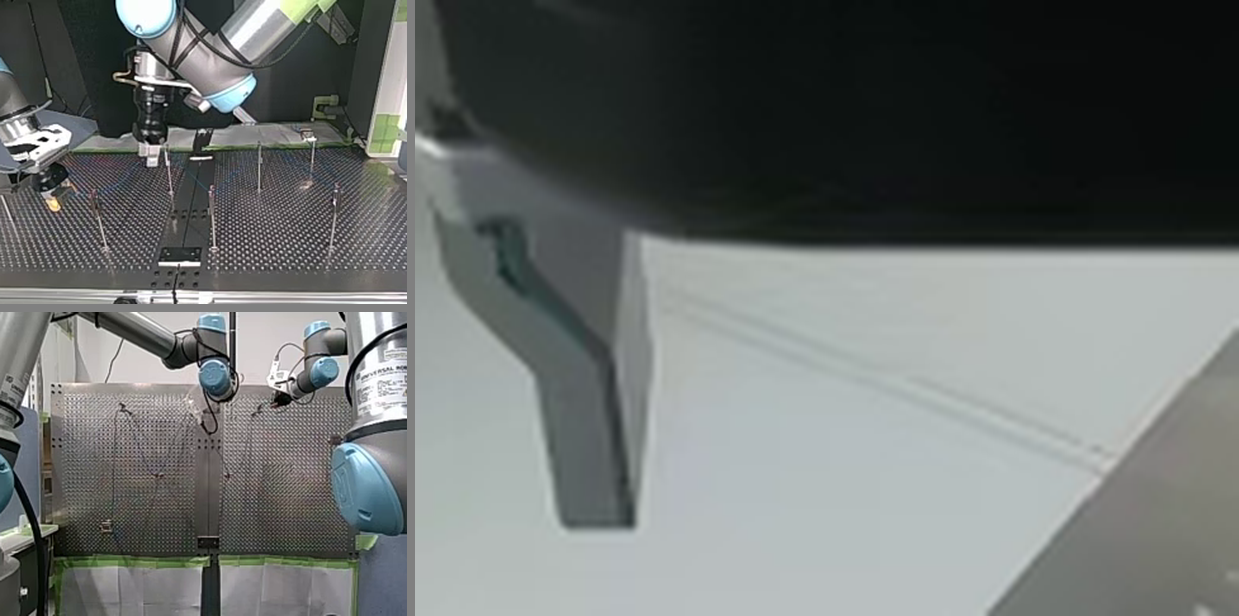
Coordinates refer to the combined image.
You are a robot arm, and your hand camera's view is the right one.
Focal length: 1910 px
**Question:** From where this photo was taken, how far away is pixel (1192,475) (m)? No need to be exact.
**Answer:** 0.57 meters.

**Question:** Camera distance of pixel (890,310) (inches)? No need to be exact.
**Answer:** 69 inches.

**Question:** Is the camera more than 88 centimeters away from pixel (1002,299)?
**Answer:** Yes.

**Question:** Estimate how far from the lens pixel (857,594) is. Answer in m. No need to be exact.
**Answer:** 1.56 meters.

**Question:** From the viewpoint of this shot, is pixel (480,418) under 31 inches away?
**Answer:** No.

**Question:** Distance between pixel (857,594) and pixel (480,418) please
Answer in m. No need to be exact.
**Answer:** 0.40 meters.

